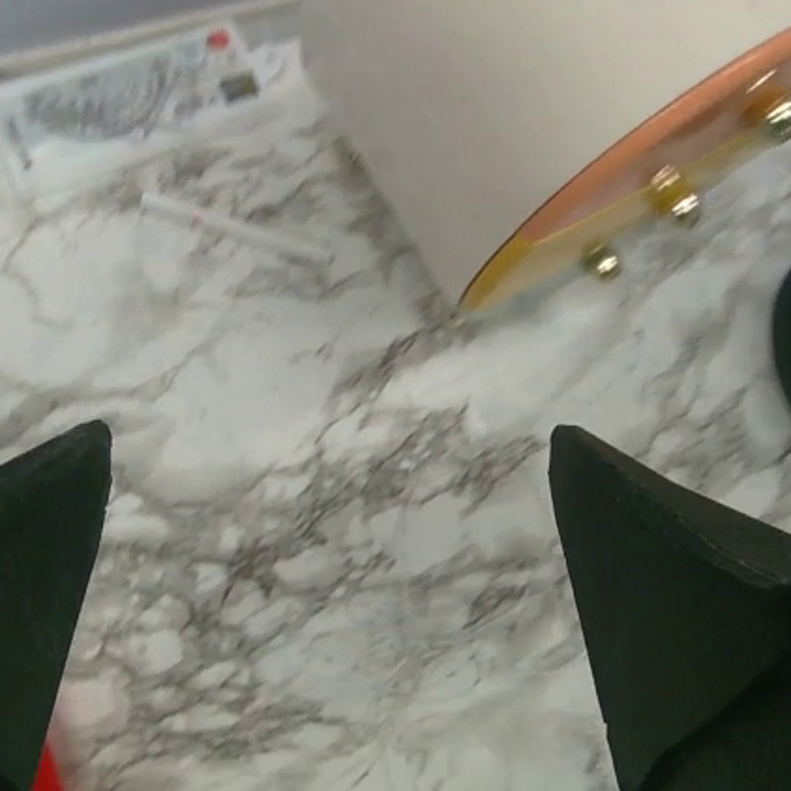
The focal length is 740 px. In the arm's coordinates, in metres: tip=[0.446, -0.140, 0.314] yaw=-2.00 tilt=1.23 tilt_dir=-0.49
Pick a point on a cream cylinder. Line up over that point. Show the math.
Cream cylinder: pixel (512, 49)
Where the gripper would land: (267, 557)
Gap right in the picture ~ 0.077 m
Gap up in the picture ~ 0.169 m
Picture right, in the arm's axes = (cos(yaw), sin(yaw)) = (cos(-2.00), sin(-2.00)) = (-0.416, -0.909)
Picture up, in the arm's axes = (-sin(yaw), cos(yaw)) = (0.909, -0.416)
Move = gap right * picture right + gap up * picture up = 0.077 * (-0.416, -0.909) + 0.169 * (0.909, -0.416) = (0.122, -0.140) m
Target = tip + move = (0.446, -0.140) + (0.122, -0.140) = (0.568, -0.280) m
Distance to move = sqrt(0.122**2 + (-0.140)**2) = 0.186 m
Lined up already (within 0.02 m)? 0.186 >= 0.02, so no
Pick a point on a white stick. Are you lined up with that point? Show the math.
White stick: pixel (283, 242)
Where the gripper would land: (267, 557)
Gap right in the picture ~ 0.001 m
Gap up in the picture ~ 0.192 m
Picture right, in the arm's axes = (cos(yaw), sin(yaw)) = (cos(-2.00), sin(-2.00)) = (-0.416, -0.909)
Picture up, in the arm's axes = (-sin(yaw), cos(yaw)) = (0.909, -0.416)
Move = gap right * picture right + gap up * picture up = 0.001 * (-0.416, -0.909) + 0.192 * (0.909, -0.416) = (0.174, -0.081) m
Target = tip + move = (0.446, -0.140) + (0.174, -0.081) = (0.620, -0.221) m
Distance to move = sqrt(0.174**2 + (-0.081)**2) = 0.192 m
Lined up (within 0.02 m)? 0.192 >= 0.02, so no
